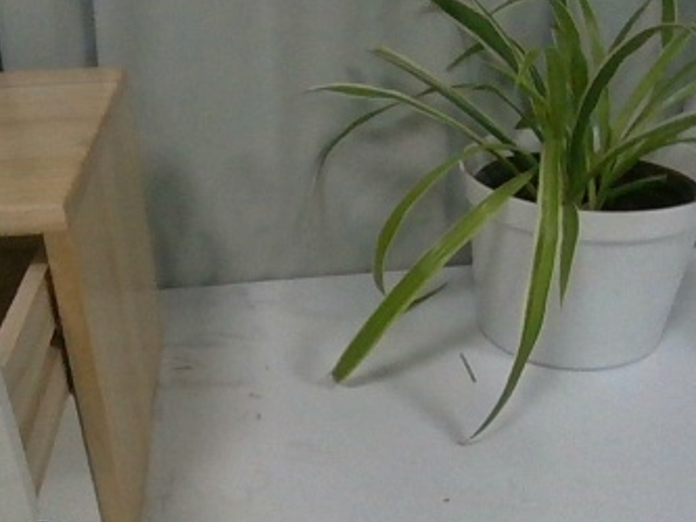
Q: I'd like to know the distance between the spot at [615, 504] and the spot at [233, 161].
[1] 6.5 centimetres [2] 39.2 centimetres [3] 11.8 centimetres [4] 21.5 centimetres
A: [2] 39.2 centimetres
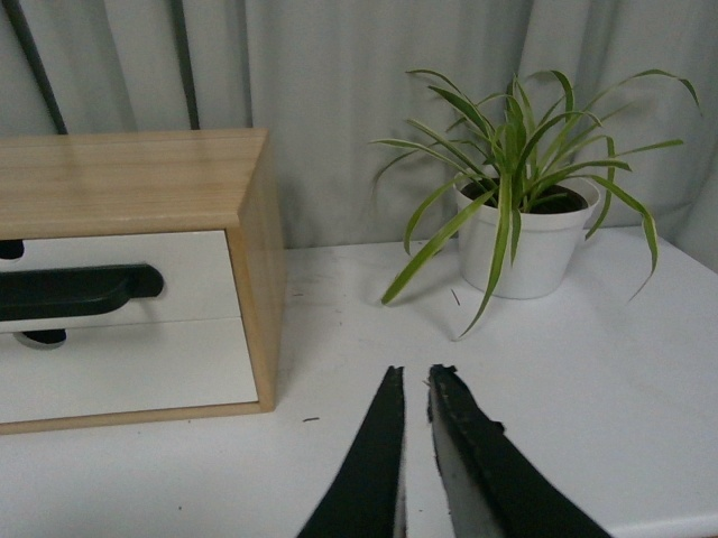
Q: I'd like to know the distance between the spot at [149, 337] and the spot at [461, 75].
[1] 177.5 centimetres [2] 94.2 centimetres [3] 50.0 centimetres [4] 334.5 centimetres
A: [3] 50.0 centimetres
